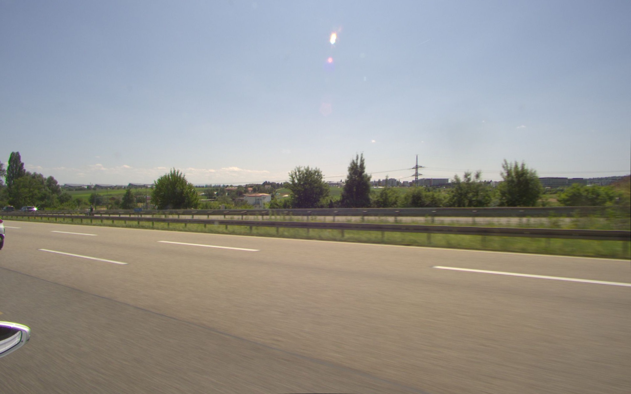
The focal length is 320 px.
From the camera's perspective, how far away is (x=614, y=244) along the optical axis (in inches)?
438

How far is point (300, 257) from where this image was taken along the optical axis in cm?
980

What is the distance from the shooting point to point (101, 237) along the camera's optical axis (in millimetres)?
15913

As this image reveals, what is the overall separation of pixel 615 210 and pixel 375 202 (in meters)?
22.6

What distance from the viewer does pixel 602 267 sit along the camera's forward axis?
27.1 ft

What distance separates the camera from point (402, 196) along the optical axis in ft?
113

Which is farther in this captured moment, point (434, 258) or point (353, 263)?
point (434, 258)

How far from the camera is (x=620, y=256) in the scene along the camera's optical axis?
9.64m

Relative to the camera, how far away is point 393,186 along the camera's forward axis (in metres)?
37.6

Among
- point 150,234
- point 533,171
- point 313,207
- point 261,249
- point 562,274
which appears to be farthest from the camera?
point 313,207

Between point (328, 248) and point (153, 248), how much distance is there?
6.41 metres

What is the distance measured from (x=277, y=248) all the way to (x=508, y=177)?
2482 cm

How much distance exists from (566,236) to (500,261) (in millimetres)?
3268

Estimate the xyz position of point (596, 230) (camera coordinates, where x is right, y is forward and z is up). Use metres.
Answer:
(10.77, 12.40, -1.02)

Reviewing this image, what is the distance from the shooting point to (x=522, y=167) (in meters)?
28.1

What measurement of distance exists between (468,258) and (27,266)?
1205 centimetres

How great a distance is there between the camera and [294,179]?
1600 inches

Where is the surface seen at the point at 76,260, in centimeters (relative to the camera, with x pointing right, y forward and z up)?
(-682, 920, -157)

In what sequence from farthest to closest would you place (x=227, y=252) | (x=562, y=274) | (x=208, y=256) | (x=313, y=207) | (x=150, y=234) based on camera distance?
(x=313, y=207)
(x=150, y=234)
(x=227, y=252)
(x=208, y=256)
(x=562, y=274)

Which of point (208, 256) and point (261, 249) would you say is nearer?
point (208, 256)

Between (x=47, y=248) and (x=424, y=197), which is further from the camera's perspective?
(x=424, y=197)

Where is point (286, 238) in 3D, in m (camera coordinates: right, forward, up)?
(-1.43, 15.87, -1.66)

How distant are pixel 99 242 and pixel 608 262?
1798 centimetres
